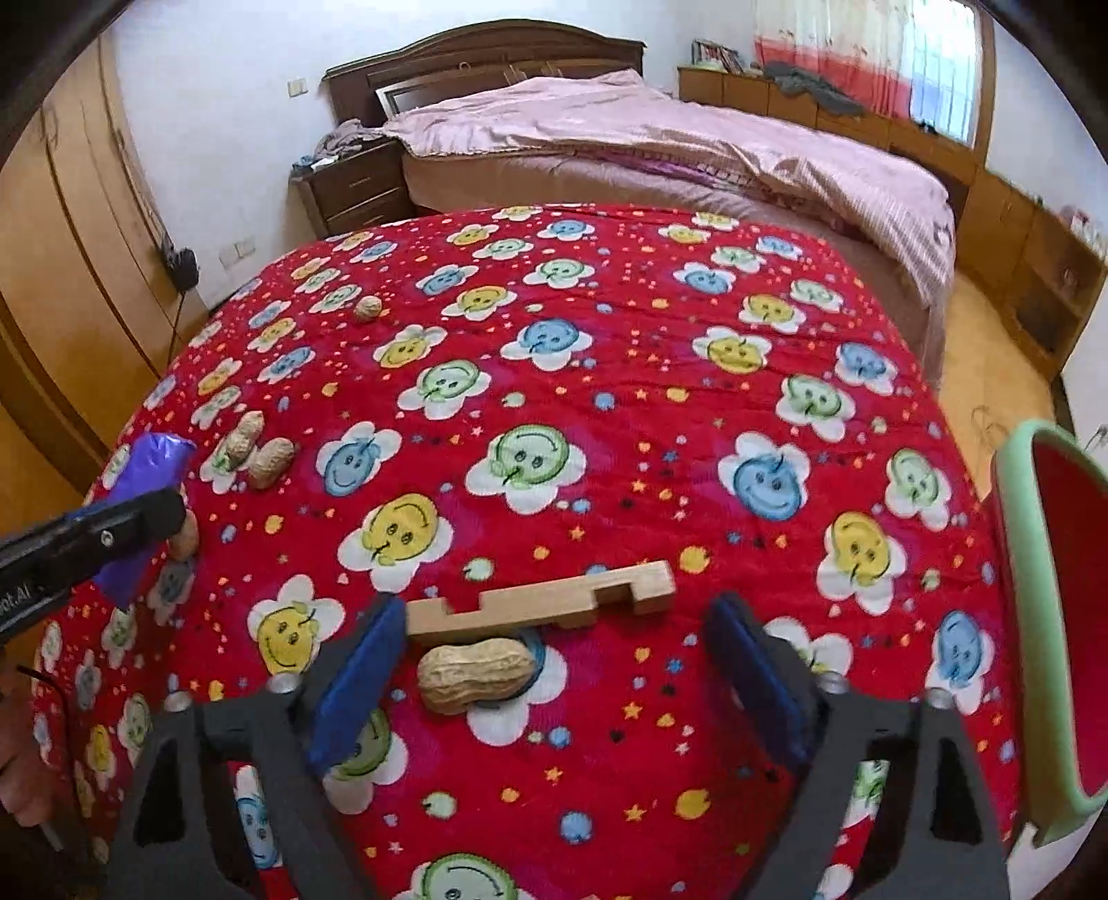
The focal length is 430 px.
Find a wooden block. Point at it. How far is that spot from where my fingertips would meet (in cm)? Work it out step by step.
Where the fingertips would meet: pixel (559, 598), depth ≈ 12.9 cm
Wooden block: pixel (547, 601), depth ≈ 11.3 cm
Ahead = object depth − fingertip depth = 11.3 − 12.9 = -1.6 cm
Right of the fingertips ≈ -0.3 cm
Down from the fingertips ≈ -0.4 cm
Distance = √(ahead² + right² + down²) = √((-1.6)² + (-0.3)² + (-0.4)²) = 1.7 cm
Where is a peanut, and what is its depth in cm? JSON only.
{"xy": [476, 676], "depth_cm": 10.0}
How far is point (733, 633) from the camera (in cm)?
9.1
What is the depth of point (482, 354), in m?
0.19
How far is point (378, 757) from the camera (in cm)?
9.5
